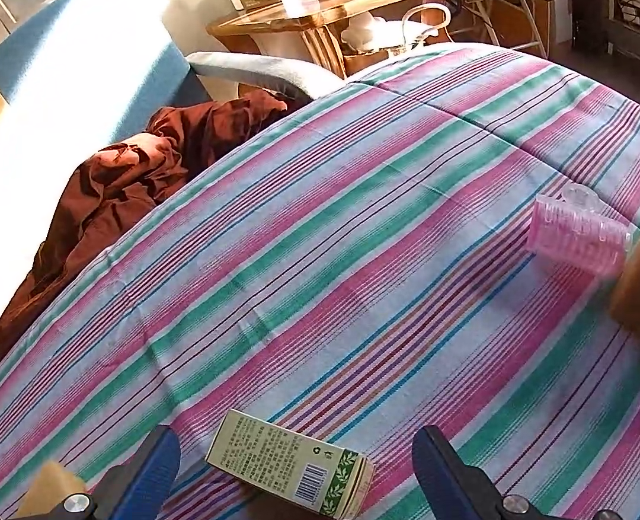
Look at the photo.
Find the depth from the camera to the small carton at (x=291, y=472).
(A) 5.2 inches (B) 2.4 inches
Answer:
A
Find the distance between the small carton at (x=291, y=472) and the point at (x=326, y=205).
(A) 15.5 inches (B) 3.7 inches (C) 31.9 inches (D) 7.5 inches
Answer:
D
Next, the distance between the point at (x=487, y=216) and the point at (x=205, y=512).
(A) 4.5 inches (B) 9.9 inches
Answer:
B
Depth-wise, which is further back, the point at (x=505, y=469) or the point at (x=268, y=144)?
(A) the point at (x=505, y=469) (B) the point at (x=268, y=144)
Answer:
B
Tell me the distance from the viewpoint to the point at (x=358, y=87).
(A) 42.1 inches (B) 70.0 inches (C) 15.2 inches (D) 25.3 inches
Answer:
C
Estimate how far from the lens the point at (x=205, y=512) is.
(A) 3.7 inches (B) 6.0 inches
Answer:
B
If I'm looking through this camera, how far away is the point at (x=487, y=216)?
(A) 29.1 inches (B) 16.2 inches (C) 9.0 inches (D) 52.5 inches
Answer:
C
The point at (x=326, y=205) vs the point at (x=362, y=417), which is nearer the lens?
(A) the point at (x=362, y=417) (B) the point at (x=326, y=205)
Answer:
A
